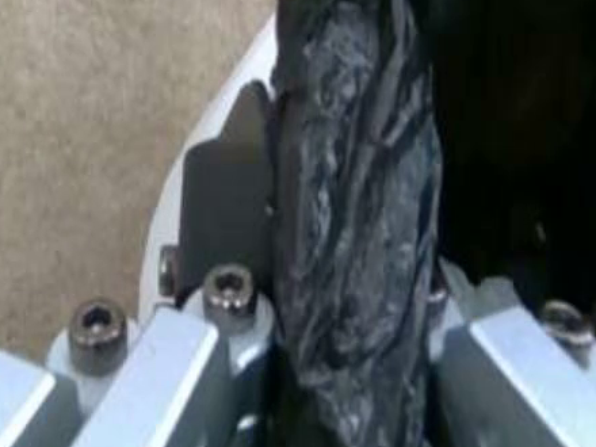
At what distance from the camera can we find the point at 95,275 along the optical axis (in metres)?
0.398

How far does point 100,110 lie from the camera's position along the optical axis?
16.75 inches

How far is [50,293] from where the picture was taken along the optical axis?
1.267 feet

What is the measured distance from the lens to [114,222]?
1.344 feet

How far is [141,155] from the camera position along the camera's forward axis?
1.398 ft

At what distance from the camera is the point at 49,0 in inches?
17.07

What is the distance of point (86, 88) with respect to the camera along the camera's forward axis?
425 millimetres
